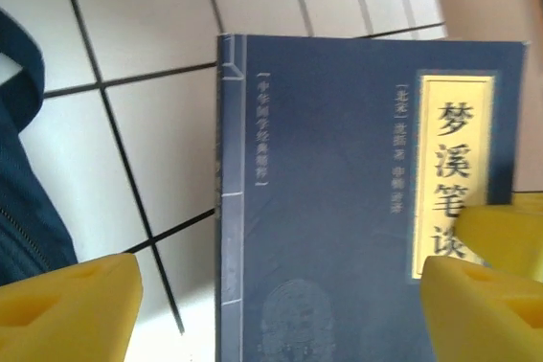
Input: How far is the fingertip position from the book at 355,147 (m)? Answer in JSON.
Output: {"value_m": 0.078}
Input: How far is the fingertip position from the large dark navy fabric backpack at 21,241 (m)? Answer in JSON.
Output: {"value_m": 0.116}
